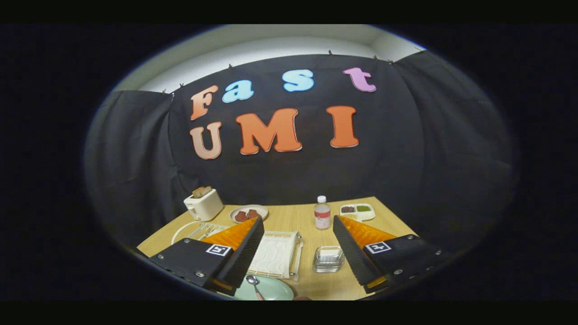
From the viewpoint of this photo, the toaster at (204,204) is 60 cm away.
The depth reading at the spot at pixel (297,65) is 61 cm.
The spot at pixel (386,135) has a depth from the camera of 66 cm.
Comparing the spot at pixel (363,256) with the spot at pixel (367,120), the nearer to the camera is the spot at pixel (363,256).
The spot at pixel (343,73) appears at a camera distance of 60 cm.
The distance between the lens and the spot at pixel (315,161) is 73 cm.
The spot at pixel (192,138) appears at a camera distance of 79 cm.
